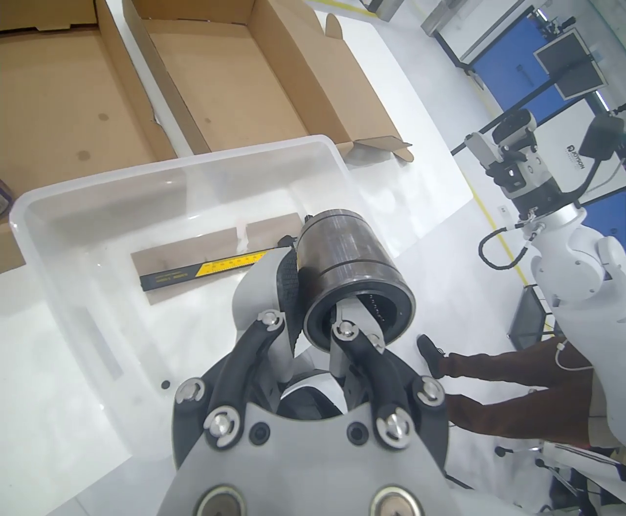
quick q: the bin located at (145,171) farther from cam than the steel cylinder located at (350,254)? Yes.
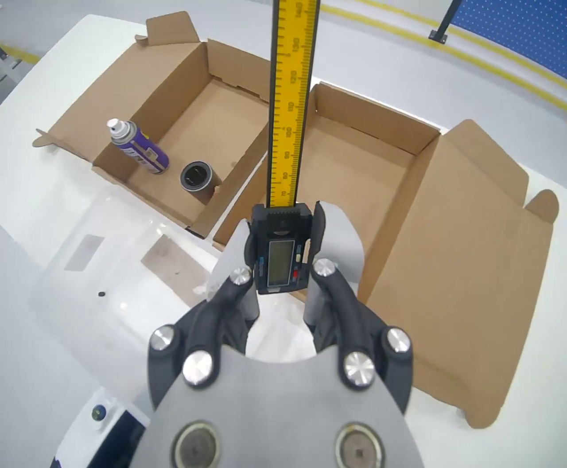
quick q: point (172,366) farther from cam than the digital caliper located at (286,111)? No.
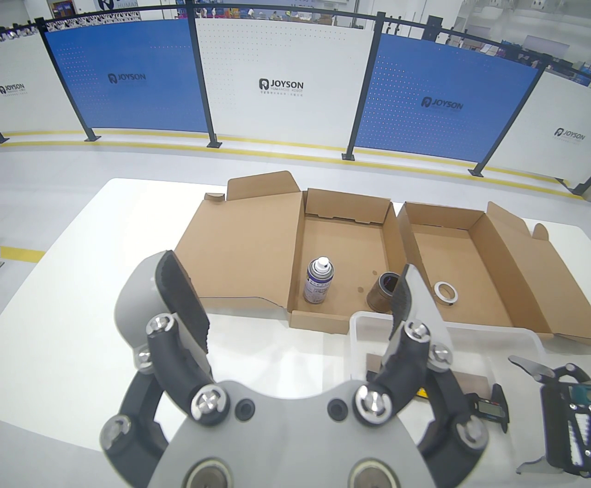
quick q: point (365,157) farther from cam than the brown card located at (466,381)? Yes.
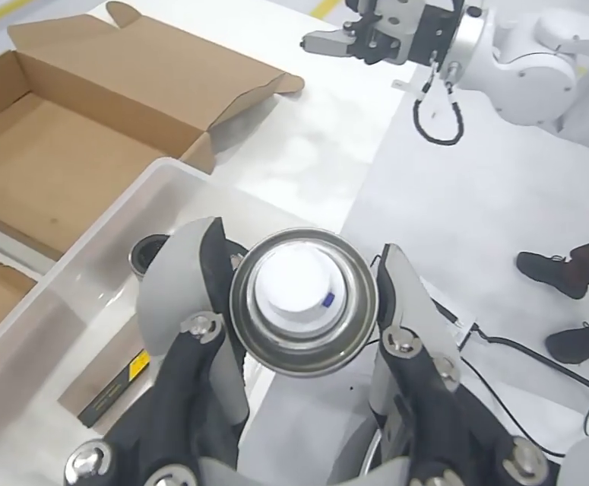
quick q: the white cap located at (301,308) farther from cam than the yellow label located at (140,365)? No.
